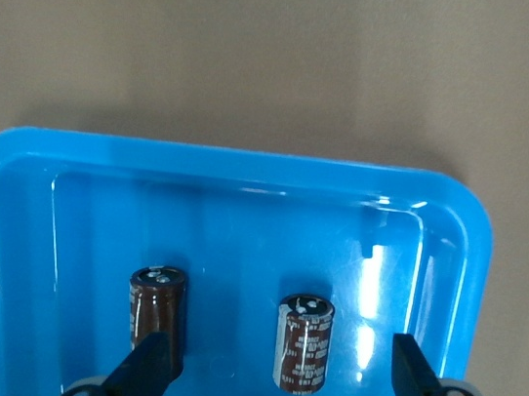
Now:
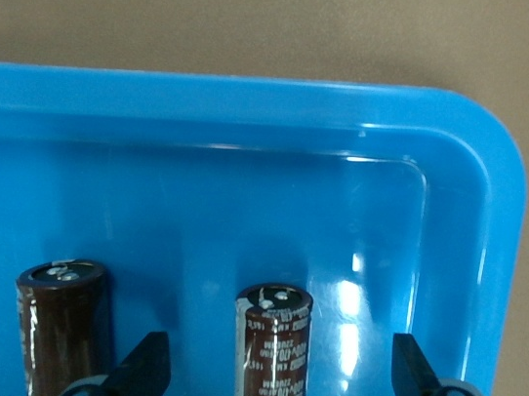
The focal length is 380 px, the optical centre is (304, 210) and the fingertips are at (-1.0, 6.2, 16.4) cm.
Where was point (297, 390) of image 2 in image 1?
[319, 373]
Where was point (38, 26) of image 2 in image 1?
[153, 103]
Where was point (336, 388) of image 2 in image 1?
[348, 377]
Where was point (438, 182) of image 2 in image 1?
[431, 230]
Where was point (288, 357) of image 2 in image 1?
[315, 349]
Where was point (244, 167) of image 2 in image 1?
[289, 209]
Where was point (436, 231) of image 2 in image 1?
[429, 265]
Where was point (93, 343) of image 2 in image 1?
[175, 328]
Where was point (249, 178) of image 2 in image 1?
[292, 217]
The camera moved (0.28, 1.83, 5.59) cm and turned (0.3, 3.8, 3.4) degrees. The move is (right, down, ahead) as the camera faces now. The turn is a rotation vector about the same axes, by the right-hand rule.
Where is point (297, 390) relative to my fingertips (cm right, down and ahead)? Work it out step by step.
In image 1: (319, 373)
Lens distortion: small
With the camera's turn undone = (319, 373) rotated by (-0.3, -3.8, -3.4) degrees = (304, 375)
Shift in y = 375 - 390 = -15 px
Pixels from centre = 375 - 210 = 165 px
Depth = (focal length * move down - pixels from centre * move ahead) / shift = (380 * 1.83 - 165 * 5.59) / (-15) = (695.4 - 922.35) / (-15) = -226.95 / (-15) = 15.1 cm
Right of the camera = (x - centre x) * depth / focal length = (297 - 304) * 15.1 / 380 = -0.3 cm
Down from the camera = (y - centre y) * depth / focal length = (390 - 210) * 15.1 / 380 = 7.2 cm
Offset = (right, down, depth) - fingertips = (-0.3, 7.2, 15.1) - (-1.0, 6.2, 16.4) = (0.7, 1.0, -1.3) cm
Between the fingers? yes
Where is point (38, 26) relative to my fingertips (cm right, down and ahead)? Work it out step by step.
In image 1: (153, 103)
Lens distortion: small
With the camera's turn undone = (153, 103) rotated by (-0.3, -3.8, -3.4) degrees = (117, 112)
Shift in y = 112 - 26 = 86 px
Pixels from centre = 112 - 210 = -98 px
Depth = (focal length * move down - pixels from centre * move ahead) / shift = (380 * 1.83 - (-98) * 5.59) / 86 = (695.4 - (-547.82)) / 86 = 1243.22 / 86 = 14.5 cm
Right of the camera ≈ -10.3 cm
Down from the camera ≈ -7.1 cm
Offset = (right, down, depth) - fingertips = (-10.3, -7.1, 14.5) - (-1.0, 6.2, 16.4) = (-9.3, -13.3, -1.9) cm
Between the fingers? no
